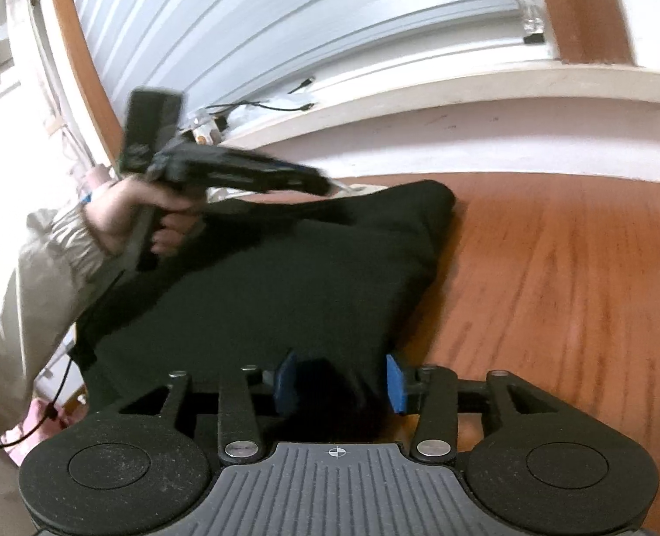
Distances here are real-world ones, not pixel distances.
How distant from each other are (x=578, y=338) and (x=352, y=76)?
14.70 inches

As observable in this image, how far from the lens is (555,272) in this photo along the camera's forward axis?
0.507ft

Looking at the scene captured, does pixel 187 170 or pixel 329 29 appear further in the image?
pixel 329 29

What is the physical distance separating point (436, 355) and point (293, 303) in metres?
0.076

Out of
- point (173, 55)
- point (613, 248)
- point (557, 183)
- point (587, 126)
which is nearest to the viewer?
point (613, 248)

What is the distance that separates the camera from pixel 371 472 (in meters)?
0.048

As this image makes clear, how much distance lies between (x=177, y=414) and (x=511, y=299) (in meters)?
0.161

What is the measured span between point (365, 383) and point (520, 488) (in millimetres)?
85

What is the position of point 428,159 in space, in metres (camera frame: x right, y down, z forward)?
(0.093, -0.103, 0.289)

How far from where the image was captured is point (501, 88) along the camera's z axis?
179 millimetres

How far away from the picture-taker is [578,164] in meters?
0.201

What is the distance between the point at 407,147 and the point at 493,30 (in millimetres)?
168

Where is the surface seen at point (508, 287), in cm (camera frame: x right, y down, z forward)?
(9.9, 1.1, 16.2)

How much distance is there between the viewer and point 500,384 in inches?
2.98

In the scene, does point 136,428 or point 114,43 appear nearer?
point 136,428

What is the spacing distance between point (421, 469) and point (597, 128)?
0.901ft

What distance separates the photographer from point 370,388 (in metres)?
0.120

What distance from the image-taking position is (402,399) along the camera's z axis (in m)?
0.086

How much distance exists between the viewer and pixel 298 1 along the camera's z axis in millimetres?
316

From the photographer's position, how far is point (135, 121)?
0.207 m

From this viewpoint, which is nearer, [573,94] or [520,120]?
[573,94]

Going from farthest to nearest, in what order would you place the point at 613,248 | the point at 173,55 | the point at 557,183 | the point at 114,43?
the point at 114,43, the point at 173,55, the point at 557,183, the point at 613,248

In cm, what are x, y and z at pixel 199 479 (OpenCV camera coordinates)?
(-2.3, 3.6, 4.4)
